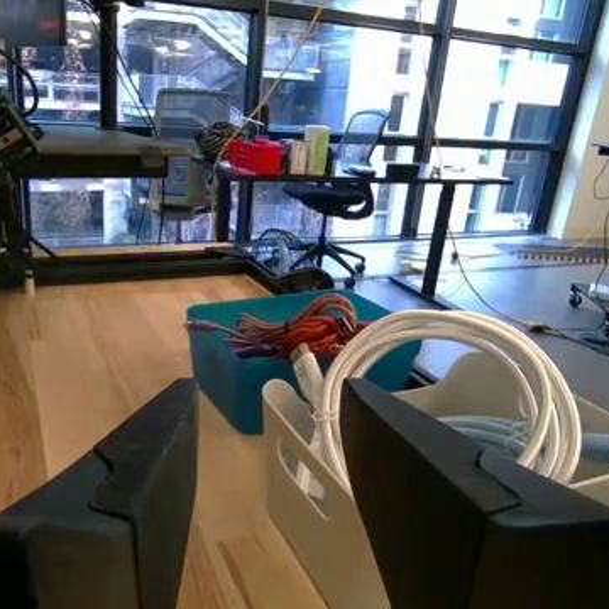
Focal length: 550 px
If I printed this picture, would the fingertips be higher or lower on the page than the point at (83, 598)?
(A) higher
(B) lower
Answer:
(A) higher
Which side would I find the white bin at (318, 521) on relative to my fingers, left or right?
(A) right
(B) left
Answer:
(A) right
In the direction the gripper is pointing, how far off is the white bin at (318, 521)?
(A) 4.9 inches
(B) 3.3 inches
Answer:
(A) 4.9 inches
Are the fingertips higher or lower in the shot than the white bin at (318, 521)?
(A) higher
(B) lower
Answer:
(A) higher
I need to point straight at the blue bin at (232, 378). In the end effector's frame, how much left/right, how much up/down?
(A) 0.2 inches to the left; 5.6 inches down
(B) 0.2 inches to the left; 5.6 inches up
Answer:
(A) 0.2 inches to the left; 5.6 inches down
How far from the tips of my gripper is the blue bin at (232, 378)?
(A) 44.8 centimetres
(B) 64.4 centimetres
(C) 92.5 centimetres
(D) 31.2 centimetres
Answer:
(D) 31.2 centimetres
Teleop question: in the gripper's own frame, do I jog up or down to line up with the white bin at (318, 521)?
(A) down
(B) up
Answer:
(A) down
